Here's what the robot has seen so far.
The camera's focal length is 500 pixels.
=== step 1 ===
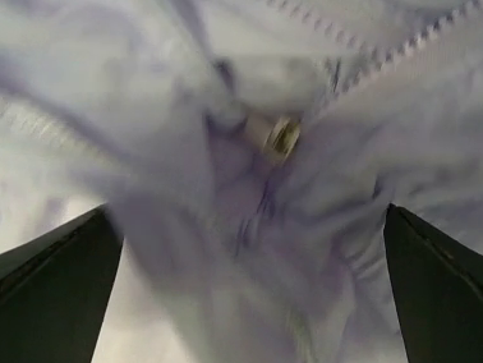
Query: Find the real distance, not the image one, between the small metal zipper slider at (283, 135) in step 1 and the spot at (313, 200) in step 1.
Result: ~2.3 cm
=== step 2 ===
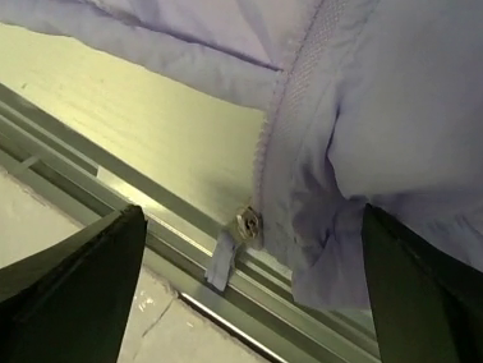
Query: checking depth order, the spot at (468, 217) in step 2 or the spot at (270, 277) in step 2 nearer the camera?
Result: The spot at (468, 217) in step 2
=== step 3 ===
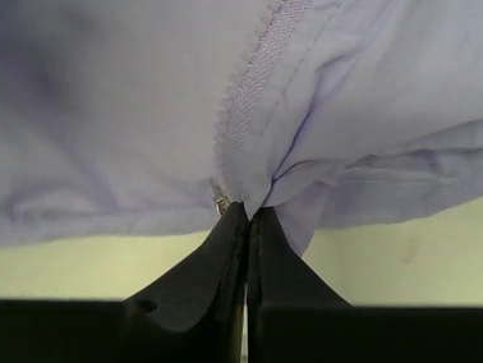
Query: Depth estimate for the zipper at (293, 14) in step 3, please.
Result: ~13.1 cm
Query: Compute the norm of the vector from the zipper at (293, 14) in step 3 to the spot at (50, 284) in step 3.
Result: ~21.4 cm
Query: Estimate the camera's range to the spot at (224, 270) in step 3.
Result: ~9.5 cm
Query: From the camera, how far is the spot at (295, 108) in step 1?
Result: ~14.3 cm
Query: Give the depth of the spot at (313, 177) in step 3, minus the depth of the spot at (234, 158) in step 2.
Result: -2.4 cm
